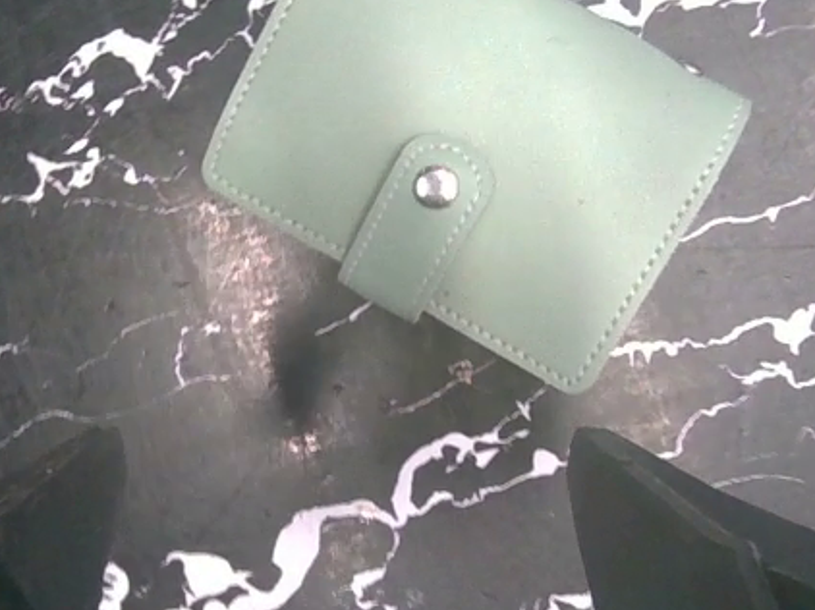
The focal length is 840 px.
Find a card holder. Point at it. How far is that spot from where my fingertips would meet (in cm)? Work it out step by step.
Where the fingertips would meet: pixel (344, 444), depth ≈ 14.9 cm
Card holder: pixel (464, 134), depth ≈ 18.6 cm
Ahead = object depth − fingertip depth = 18.6 − 14.9 = 3.7 cm
Right of the fingertips ≈ 2.6 cm
Down from the fingertips ≈ -6.4 cm
Straight-line distance = √(ahead² + right² + down²) = √(3.7² + 2.6² + (-6.4)²) = 7.8 cm
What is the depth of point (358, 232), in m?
0.192
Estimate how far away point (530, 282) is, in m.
0.188
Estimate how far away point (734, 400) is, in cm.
20.9
